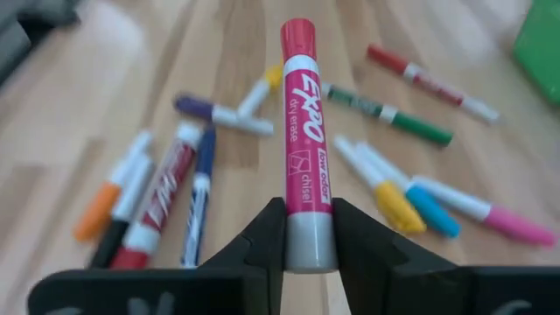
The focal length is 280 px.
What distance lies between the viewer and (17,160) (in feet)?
0.68

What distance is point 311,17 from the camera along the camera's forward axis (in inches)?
13.69

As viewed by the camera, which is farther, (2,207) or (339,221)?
(2,207)

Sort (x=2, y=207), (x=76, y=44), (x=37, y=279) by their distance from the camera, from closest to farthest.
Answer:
(x=37, y=279), (x=2, y=207), (x=76, y=44)

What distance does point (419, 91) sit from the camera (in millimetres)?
270

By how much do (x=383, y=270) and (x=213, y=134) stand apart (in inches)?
7.02

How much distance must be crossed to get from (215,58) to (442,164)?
23.1 cm

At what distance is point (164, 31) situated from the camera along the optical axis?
1.039 feet

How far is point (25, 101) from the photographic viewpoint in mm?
243

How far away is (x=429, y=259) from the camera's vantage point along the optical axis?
60 mm

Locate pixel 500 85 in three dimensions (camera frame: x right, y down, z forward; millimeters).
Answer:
(217, -73, 279)

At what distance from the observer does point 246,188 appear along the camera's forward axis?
199 millimetres

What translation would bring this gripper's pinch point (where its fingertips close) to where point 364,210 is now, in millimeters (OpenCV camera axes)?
(46, 16, 83)

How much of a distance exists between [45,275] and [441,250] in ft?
0.78

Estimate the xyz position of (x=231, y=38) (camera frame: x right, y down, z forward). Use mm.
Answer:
(-56, -134, 314)

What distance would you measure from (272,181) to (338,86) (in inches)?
4.88

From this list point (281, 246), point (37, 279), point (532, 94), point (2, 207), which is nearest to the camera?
point (281, 246)

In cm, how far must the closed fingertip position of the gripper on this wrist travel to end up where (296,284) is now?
7.6

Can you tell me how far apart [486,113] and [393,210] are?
0.14 meters

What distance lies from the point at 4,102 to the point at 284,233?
0.961ft

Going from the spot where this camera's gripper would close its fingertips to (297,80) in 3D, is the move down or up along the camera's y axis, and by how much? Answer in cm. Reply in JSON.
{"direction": "up", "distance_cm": 5.2}

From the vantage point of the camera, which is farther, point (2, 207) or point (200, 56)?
point (200, 56)

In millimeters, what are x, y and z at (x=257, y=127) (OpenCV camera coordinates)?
(-19, -25, 225)

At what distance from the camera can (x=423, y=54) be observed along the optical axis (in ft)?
1.00

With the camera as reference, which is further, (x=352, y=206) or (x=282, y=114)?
(x=282, y=114)

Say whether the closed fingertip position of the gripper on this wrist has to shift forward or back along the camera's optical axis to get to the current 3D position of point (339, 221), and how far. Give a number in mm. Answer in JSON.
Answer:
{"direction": "back", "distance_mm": 19}

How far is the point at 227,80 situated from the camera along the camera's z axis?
0.886 feet
